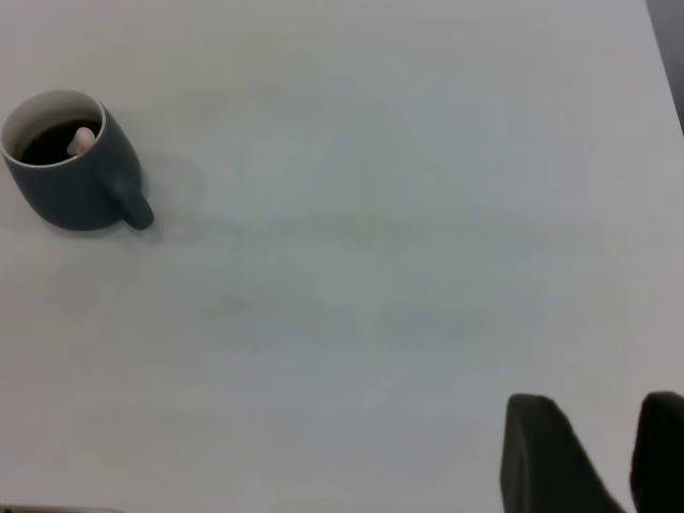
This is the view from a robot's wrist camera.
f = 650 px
**What's the camera's distance to point [583, 245]? In inches, please. Round it. Just the number.**
22

**distance from point [578, 126] to point [677, 204]? In inches, please. Round it. Just the number.**
4

**please estimate depth for point [608, 400]
In inches, please. Round it. Just the number.**
19

